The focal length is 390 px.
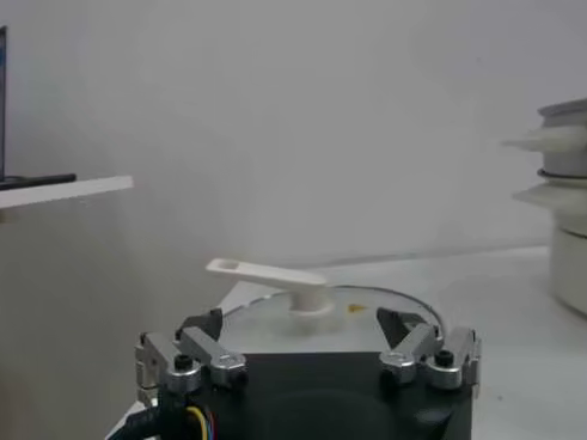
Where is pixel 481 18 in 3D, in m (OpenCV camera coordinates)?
(0.299, -0.321, 0.633)

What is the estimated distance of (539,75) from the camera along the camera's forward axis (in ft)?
2.078

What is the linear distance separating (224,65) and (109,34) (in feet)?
0.811

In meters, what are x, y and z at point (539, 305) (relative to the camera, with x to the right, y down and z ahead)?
(0.280, 0.097, 0.452)

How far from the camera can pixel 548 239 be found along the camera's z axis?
26.34 inches

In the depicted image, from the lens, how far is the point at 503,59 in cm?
63.8

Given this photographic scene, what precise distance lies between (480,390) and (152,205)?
679 millimetres

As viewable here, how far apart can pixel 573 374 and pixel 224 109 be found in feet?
2.112

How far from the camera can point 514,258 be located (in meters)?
0.619

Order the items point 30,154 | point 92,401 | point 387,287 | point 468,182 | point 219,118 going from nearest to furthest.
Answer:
1. point 387,287
2. point 468,182
3. point 219,118
4. point 30,154
5. point 92,401

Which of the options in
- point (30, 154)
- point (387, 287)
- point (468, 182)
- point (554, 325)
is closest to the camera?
point (554, 325)

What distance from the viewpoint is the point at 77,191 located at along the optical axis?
460 millimetres

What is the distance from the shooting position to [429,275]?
1.961 ft

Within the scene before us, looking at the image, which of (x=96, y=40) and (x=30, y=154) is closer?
(x=96, y=40)

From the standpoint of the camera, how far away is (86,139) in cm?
80.7

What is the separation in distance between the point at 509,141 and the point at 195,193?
0.558 metres

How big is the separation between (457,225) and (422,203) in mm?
71

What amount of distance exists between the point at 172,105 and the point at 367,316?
54.9 centimetres

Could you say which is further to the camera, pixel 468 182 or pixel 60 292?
pixel 60 292

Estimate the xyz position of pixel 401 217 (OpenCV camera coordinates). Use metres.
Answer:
(0.193, -0.005, 0.714)

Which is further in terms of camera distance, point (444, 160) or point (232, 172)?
point (232, 172)

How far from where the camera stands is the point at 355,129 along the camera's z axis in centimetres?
70.2

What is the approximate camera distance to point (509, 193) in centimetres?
67.3
